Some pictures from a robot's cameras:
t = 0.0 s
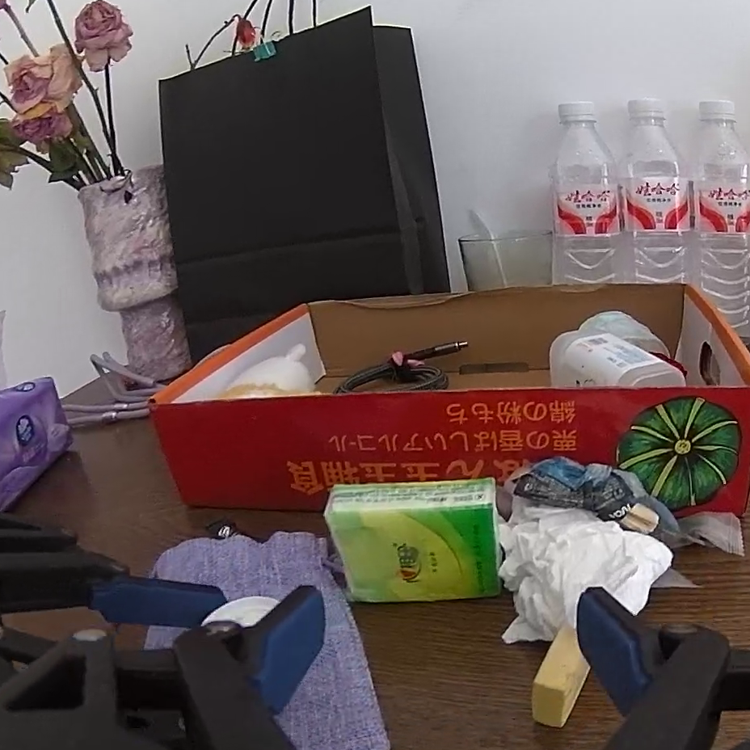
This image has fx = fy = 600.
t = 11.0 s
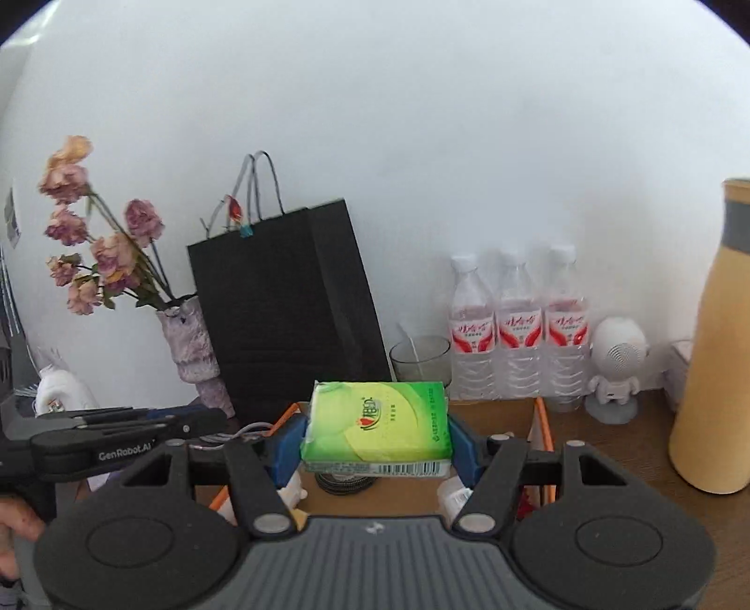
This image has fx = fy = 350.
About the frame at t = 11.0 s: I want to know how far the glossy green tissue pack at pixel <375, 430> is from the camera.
Roughly 122 millimetres from the viewpoint.
